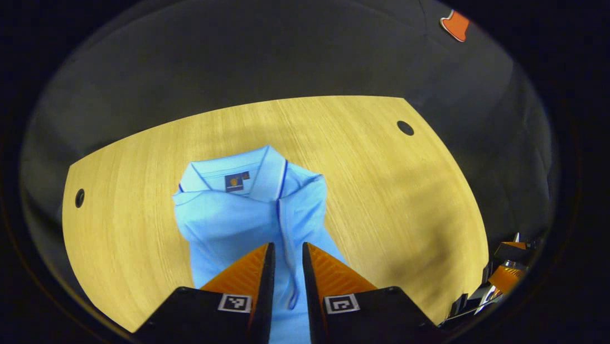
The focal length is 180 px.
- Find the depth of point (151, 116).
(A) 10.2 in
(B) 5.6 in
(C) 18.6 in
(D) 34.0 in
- (A)
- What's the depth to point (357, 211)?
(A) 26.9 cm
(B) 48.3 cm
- (A)
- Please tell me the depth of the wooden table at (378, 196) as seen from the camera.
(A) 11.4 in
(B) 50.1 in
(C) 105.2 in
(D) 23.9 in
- (A)
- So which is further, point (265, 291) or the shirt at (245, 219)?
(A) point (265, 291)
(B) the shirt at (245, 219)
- (B)
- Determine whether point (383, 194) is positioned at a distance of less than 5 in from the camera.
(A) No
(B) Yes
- (A)
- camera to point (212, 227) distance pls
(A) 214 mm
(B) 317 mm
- (A)
